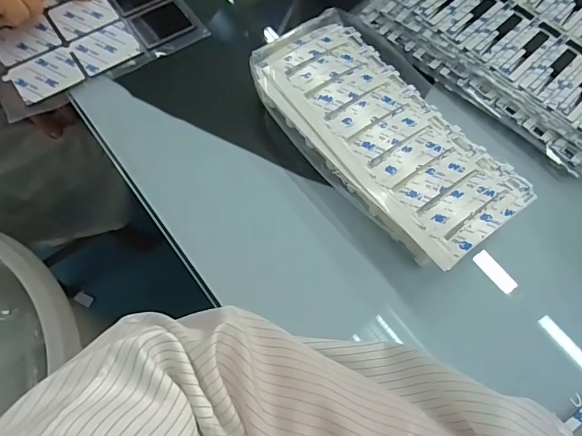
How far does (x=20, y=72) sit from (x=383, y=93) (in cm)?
33.9

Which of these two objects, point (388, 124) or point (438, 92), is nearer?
point (388, 124)

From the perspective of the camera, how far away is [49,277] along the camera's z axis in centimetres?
59.6

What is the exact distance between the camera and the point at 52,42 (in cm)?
45.1

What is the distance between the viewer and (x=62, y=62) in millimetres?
439

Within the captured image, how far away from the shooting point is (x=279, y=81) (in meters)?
0.369

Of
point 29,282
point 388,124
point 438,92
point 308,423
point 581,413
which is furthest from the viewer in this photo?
point 29,282

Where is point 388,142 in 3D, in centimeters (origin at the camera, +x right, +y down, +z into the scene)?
(8.4, -6.3, 33.4)

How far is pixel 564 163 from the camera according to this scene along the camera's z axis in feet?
1.085

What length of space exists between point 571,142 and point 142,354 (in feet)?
1.219

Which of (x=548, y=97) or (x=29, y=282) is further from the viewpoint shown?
(x=29, y=282)

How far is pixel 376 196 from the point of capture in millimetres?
317

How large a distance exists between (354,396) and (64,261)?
1.008 meters

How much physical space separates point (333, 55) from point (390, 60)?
0.177ft

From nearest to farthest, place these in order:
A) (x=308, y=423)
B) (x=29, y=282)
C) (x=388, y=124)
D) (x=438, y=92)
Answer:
(x=308, y=423), (x=388, y=124), (x=438, y=92), (x=29, y=282)

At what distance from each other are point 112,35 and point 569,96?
44.6 cm

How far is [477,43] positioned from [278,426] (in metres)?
0.376

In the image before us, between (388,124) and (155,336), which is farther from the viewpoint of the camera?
(388,124)

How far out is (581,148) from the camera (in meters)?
0.327

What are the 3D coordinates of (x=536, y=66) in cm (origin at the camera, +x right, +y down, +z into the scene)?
(23.7, -14.6, 36.2)

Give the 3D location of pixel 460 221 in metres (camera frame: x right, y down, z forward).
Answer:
(0.129, 0.002, 0.288)

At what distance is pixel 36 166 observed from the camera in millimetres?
727

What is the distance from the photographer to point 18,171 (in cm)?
70.4
